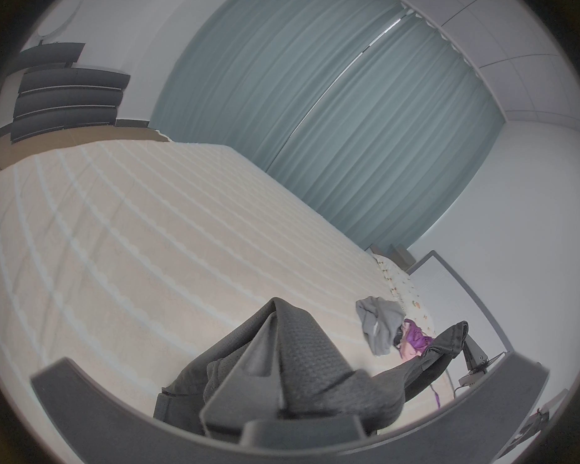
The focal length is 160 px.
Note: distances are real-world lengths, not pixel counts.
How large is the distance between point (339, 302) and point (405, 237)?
151.7cm

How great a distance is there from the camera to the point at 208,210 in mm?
428

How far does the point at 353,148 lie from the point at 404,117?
1.914 feet

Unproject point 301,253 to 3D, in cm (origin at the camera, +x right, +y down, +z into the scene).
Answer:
(4.1, 7.8, 59.0)

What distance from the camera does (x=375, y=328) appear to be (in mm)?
442

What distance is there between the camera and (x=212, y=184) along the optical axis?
1.794 feet

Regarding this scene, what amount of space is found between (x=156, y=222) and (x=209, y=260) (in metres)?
0.146

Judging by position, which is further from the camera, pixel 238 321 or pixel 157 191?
pixel 157 191

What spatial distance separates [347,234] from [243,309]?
149.5 centimetres

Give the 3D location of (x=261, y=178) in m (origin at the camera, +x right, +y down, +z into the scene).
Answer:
(-0.181, -0.339, 0.981)

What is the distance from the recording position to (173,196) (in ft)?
1.222

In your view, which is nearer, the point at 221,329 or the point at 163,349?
the point at 163,349

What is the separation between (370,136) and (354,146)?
16.9 centimetres

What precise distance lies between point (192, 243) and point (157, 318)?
173 millimetres

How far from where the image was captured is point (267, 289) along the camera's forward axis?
0.363m

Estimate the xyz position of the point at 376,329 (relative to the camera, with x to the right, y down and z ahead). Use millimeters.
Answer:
(284, 318, 439)

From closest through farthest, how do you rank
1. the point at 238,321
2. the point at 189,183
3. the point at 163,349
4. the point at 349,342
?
the point at 163,349
the point at 238,321
the point at 349,342
the point at 189,183

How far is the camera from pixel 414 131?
108.3cm

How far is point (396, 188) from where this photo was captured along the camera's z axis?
4.386 feet

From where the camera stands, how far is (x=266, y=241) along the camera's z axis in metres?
0.504

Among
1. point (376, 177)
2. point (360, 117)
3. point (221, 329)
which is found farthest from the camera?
point (376, 177)

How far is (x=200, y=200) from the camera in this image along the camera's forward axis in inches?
17.20

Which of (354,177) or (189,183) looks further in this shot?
(354,177)
